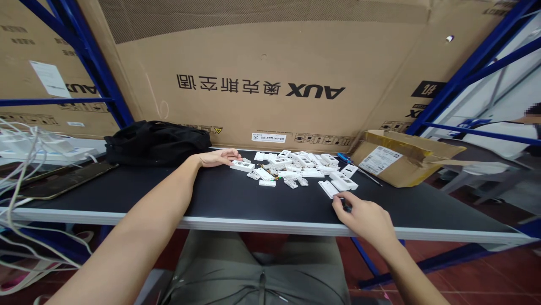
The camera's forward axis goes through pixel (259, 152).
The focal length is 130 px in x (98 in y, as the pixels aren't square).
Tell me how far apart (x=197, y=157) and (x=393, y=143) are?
59.9cm

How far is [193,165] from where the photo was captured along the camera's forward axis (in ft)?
1.21

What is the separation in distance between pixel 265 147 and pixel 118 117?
1.891 feet

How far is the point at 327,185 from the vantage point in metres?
0.40

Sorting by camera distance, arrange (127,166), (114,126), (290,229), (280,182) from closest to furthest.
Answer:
(290,229) → (280,182) → (127,166) → (114,126)

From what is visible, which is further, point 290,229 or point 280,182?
point 280,182

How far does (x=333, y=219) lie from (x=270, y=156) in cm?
32.8

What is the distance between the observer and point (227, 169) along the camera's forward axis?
439 mm

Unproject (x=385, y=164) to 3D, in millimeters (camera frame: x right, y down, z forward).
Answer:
(422, 55, 449)

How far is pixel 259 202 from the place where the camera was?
317 mm

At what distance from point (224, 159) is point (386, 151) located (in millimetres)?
531

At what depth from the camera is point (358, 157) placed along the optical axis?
0.54 meters

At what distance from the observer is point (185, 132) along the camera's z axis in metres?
0.43

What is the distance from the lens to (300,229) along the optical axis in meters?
0.28

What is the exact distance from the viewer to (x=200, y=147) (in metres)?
0.44

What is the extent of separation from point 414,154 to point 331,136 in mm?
248

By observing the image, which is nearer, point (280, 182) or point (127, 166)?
point (280, 182)

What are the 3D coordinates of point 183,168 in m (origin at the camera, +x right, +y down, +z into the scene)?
(-0.192, 0.055, 0.344)

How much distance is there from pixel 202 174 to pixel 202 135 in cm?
17.3

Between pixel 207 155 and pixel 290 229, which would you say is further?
pixel 207 155

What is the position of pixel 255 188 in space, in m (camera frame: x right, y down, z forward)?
(-0.008, 0.130, 0.361)

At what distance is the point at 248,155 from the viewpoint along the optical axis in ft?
1.79

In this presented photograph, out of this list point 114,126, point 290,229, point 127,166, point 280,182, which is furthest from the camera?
point 114,126
